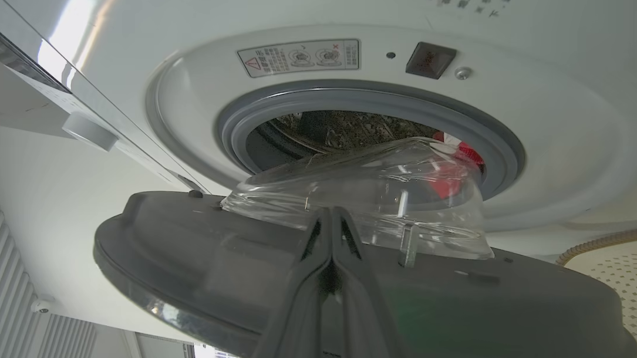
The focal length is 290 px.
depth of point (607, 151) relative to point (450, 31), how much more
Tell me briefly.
Point (607, 151) sits 8.6 cm further back.
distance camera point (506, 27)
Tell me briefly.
It's 10.9 cm away.
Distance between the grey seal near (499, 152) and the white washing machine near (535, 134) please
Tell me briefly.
Around 2.7 cm, point to point.
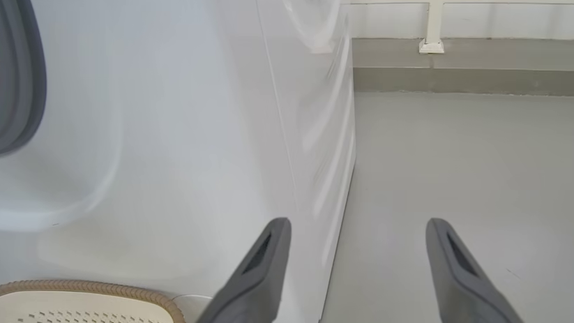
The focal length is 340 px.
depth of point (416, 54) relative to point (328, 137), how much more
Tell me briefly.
Point (416, 54) sits 52.2 cm further back.
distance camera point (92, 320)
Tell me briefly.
It's 44.0 cm away.
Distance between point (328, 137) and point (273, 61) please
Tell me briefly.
Around 19.6 cm, point to point.
